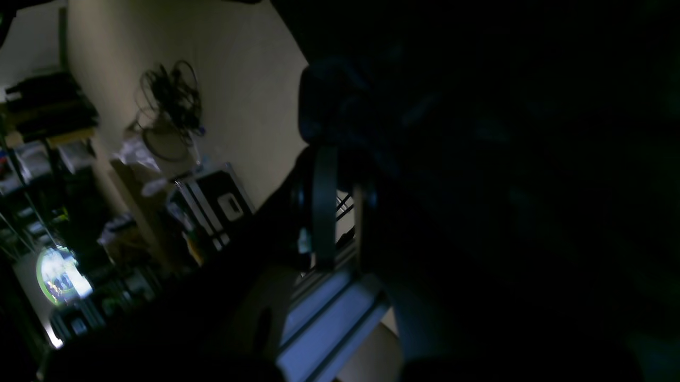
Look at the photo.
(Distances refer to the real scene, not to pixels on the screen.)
The direct distance between the spot at (168, 95) and the spot at (190, 60) works out to 44 cm.
The direct distance between the spot at (678, 198) and the spot at (127, 185) works out to 280 cm.
The direct distance between the spot at (283, 168) and the spot at (162, 104) works out to 119 cm.
Of the two, the spot at (168, 95) and the spot at (127, 185), the one nearest the camera is the spot at (168, 95).
The distance from the camera to the spot at (678, 198) is 10 cm.
In this image, the depth of the spot at (190, 60) is roughly 158 cm.
